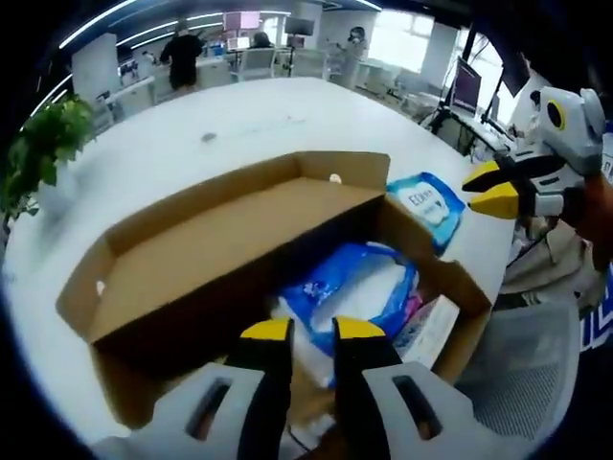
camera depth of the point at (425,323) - 13 cm.
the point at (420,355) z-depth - 11 cm.
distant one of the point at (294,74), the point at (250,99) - The point at (294,74).
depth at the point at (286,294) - 15 cm.
